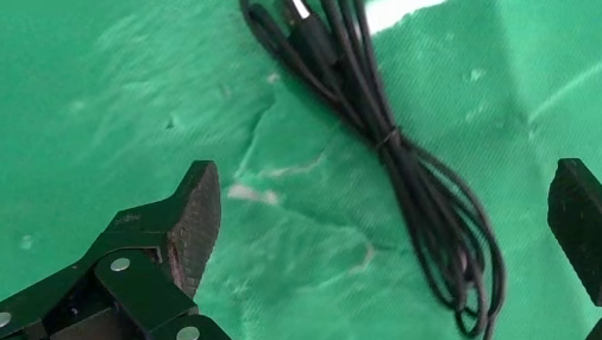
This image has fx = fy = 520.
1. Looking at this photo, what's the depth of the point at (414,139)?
~18.0 centimeters
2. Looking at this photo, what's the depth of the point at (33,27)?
~16.9 centimeters
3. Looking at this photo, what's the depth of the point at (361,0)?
~17.2 centimeters
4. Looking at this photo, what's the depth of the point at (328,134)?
~17.9 centimeters
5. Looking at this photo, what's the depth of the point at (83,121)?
~17.3 centimeters
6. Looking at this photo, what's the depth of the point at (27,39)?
~16.9 centimeters
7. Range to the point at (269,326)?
~18.4 centimeters
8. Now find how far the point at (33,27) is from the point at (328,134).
~9.9 centimeters
